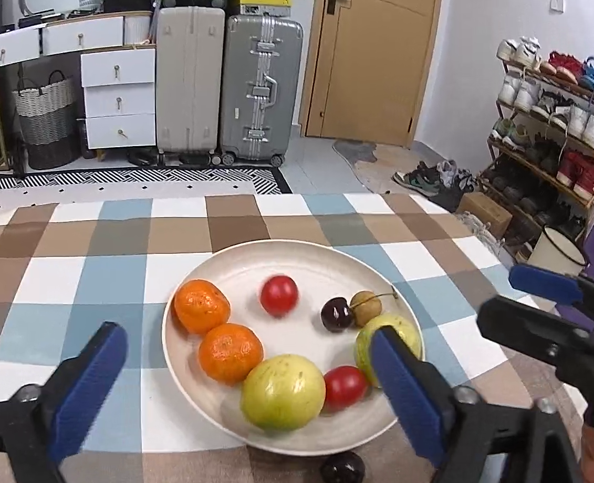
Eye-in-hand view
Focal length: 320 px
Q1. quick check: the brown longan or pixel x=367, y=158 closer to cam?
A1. The brown longan.

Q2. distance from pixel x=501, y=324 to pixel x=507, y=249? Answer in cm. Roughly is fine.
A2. My estimate is 173 cm.

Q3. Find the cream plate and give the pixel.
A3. x=309, y=254

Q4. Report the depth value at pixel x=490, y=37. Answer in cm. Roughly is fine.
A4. The depth is 165 cm.

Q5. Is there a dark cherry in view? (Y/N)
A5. Y

